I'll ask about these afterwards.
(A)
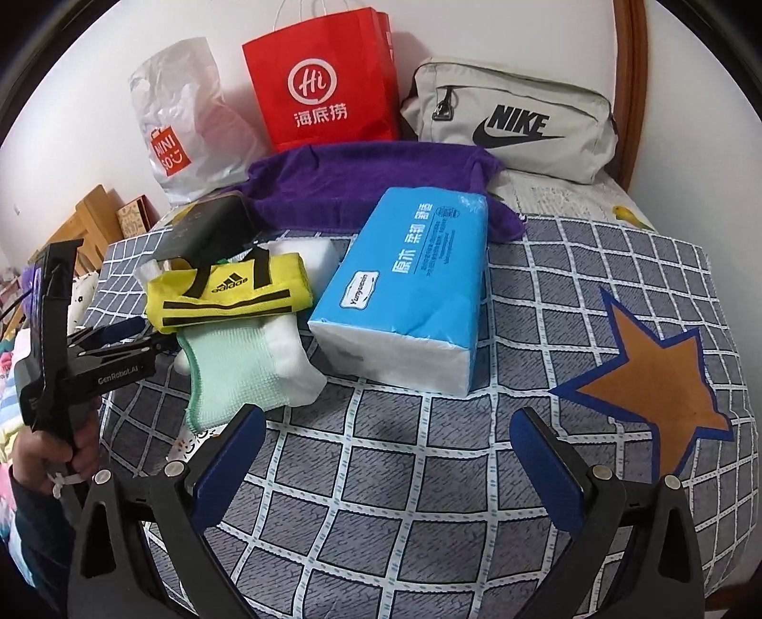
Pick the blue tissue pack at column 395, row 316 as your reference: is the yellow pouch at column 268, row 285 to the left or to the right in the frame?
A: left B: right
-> A
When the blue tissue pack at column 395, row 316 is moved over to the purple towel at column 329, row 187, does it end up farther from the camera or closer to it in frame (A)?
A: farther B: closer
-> A
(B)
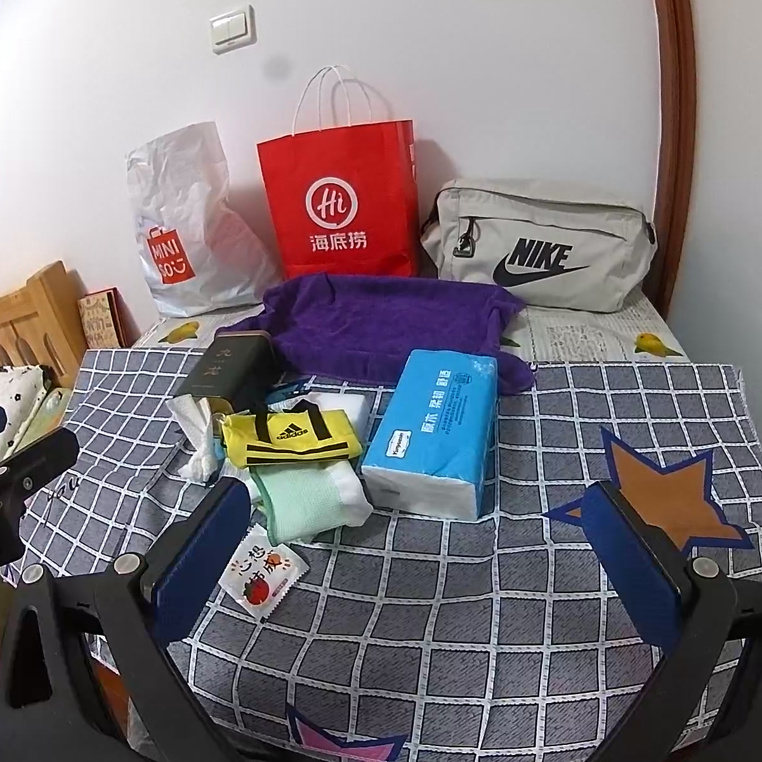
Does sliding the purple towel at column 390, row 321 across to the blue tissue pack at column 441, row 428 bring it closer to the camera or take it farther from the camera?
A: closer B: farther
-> A
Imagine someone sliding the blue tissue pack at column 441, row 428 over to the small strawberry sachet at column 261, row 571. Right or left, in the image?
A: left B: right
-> A
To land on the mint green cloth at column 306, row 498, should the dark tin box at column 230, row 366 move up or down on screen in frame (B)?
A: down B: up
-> A
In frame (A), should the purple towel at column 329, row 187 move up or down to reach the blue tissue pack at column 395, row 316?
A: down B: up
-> A
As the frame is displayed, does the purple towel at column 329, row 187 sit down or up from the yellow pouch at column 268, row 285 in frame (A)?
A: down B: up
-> B
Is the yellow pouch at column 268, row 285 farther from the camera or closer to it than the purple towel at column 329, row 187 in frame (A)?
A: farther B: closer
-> B
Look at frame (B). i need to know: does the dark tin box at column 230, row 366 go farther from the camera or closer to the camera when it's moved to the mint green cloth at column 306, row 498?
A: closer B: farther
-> A
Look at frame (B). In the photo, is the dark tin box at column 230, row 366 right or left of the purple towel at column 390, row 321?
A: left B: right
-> A
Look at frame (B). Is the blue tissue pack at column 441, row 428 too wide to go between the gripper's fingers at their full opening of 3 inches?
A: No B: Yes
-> B
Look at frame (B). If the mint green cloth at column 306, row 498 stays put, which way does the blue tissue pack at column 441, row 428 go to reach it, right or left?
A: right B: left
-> B
